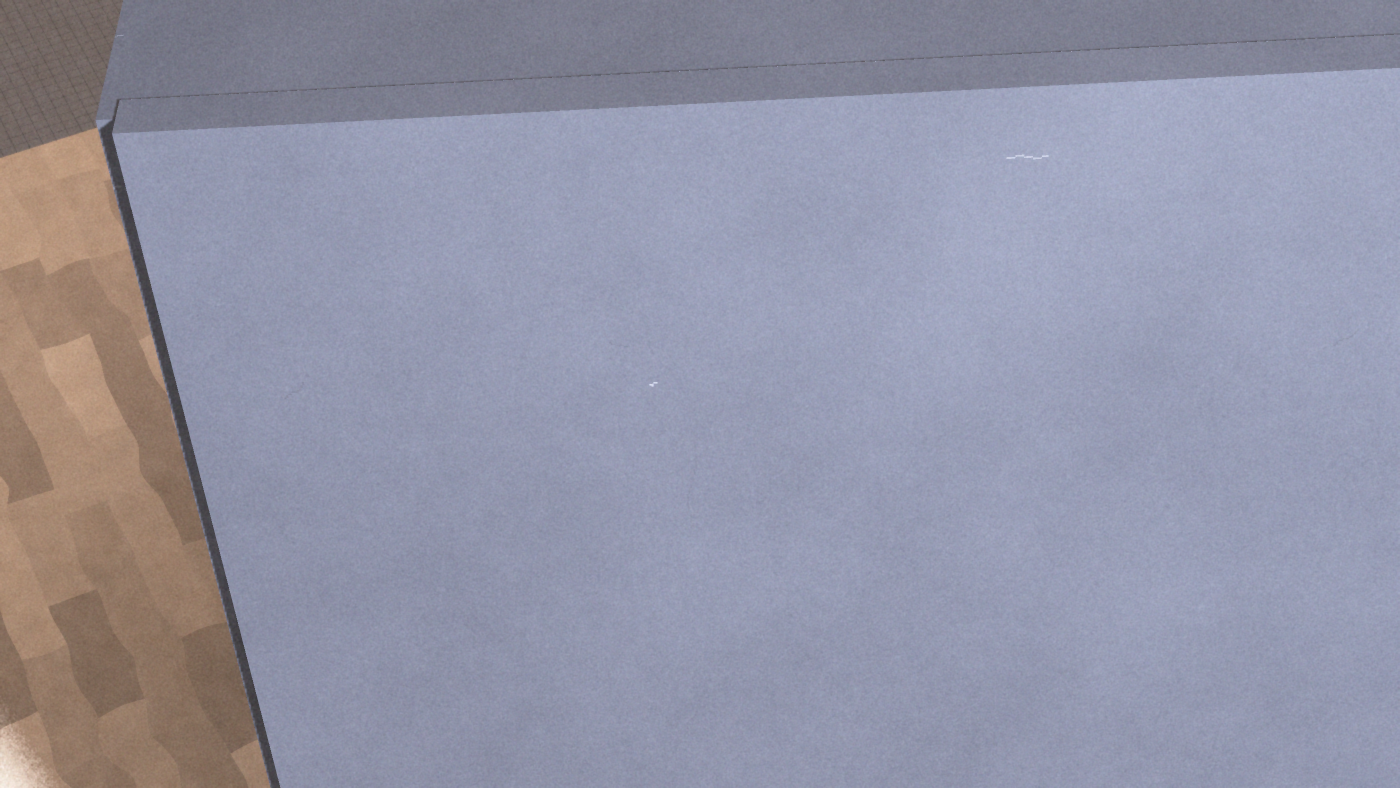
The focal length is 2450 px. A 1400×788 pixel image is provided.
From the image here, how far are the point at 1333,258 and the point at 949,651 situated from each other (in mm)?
121

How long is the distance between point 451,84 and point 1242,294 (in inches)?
5.72

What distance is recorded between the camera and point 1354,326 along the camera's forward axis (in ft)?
1.455

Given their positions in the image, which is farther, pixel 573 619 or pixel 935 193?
pixel 573 619

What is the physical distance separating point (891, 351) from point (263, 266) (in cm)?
11.3

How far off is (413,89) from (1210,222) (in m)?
0.139

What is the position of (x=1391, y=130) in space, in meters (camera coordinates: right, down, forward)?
(0.117, -0.044, 0.412)

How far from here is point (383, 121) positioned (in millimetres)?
403

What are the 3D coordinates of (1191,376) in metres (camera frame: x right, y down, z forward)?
(0.091, -0.003, 0.451)

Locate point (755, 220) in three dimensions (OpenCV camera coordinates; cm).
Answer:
(1.0, -3.0, 42.1)

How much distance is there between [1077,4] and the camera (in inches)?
16.54

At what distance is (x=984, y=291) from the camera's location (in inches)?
17.10

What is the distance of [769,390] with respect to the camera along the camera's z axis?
0.449 meters

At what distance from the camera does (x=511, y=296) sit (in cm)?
43.1

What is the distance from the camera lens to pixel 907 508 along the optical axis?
0.473 metres

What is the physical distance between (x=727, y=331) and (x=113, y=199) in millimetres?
683

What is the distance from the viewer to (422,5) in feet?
1.401

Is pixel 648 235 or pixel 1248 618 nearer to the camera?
pixel 648 235

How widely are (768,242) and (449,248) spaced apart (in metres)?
0.055

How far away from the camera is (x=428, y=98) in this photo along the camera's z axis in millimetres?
407

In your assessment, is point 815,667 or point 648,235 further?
point 815,667
